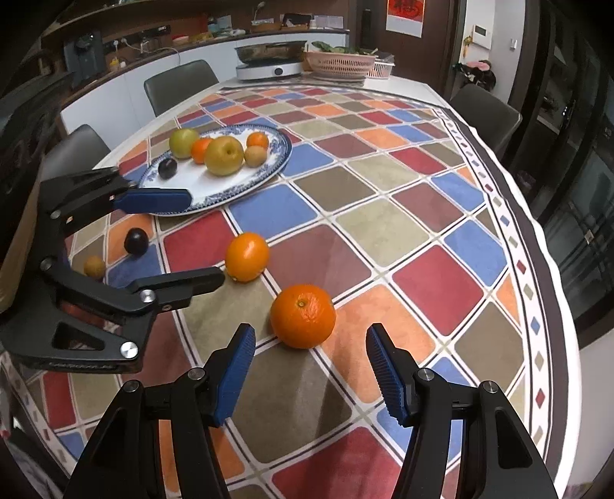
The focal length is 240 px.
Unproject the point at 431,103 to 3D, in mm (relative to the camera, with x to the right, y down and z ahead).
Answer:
(365, -484, 519)

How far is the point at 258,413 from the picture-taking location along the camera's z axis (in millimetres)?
123

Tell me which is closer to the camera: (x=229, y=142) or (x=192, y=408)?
(x=192, y=408)

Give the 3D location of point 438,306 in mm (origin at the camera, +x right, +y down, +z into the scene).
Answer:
(100, 33, 164)

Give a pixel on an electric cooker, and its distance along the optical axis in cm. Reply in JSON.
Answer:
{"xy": [269, 69], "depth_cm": 56.2}

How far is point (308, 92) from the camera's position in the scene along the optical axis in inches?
19.22

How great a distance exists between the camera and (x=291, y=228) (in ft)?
0.683

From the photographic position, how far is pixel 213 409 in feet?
0.202

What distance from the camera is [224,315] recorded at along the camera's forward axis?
0.161 meters

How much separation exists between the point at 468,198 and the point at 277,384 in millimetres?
294

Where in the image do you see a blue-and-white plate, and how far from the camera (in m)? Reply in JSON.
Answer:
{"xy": [265, 177], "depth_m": 0.230}

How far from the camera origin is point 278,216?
21.7 centimetres

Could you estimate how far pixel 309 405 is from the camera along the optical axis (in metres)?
0.127

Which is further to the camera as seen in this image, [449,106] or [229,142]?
[449,106]

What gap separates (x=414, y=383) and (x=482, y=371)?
0.381 ft

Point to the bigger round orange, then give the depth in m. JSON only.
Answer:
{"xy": [302, 316], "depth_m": 0.129}

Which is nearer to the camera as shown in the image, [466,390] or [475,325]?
[466,390]

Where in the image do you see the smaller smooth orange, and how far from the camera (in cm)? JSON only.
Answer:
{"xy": [246, 256], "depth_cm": 16.0}

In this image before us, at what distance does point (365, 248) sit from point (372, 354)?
0.107 meters

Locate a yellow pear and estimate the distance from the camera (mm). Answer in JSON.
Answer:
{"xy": [223, 156], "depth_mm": 227}

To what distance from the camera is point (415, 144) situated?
31.9 centimetres

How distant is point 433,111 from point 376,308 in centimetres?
58.6

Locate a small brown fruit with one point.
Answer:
(94, 266)
